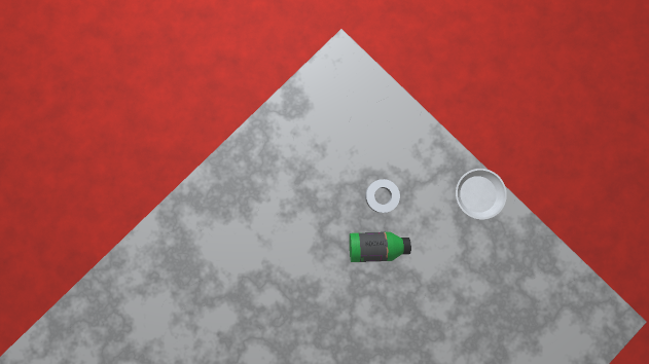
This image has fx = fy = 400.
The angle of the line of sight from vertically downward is 6°.
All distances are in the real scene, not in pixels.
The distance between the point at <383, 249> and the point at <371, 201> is 92 mm.
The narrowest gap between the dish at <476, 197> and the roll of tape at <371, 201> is 103 mm.
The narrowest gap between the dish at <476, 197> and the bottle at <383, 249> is 111 mm.
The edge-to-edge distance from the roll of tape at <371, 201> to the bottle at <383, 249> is 35 mm.
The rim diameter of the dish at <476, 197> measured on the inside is 87 mm.
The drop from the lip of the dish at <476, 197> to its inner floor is 13 mm.
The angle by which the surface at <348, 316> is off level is 0°.
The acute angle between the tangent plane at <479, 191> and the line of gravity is 90°.
